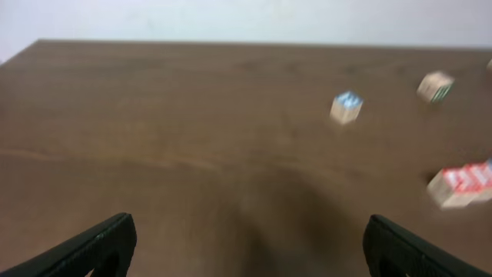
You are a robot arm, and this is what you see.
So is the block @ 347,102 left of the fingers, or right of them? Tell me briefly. Pretty sure it's right.
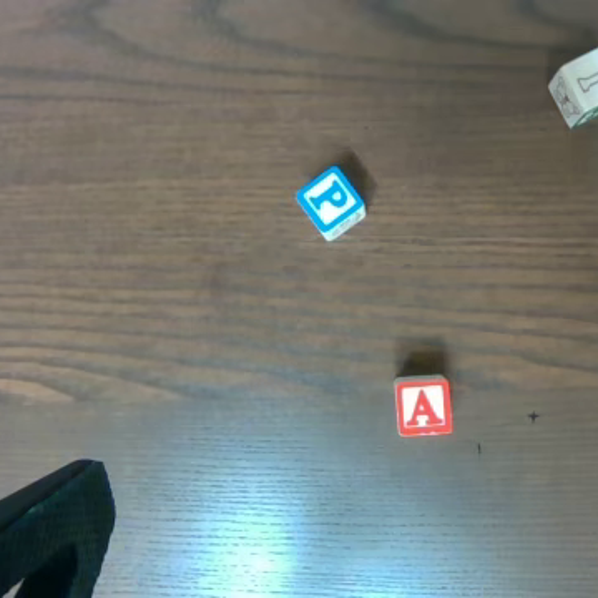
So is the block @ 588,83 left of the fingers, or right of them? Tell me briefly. Pretty sure it's right.
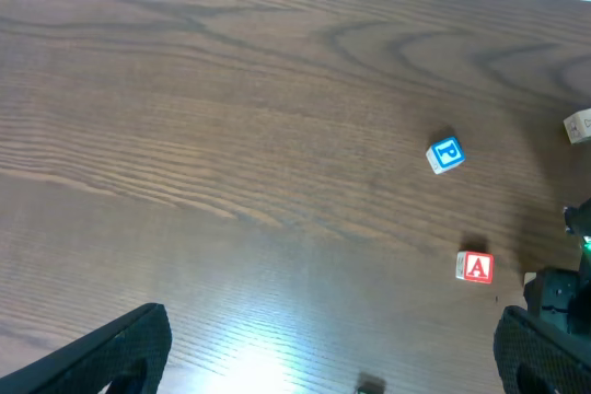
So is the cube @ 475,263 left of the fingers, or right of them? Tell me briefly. Pretty sure it's right.
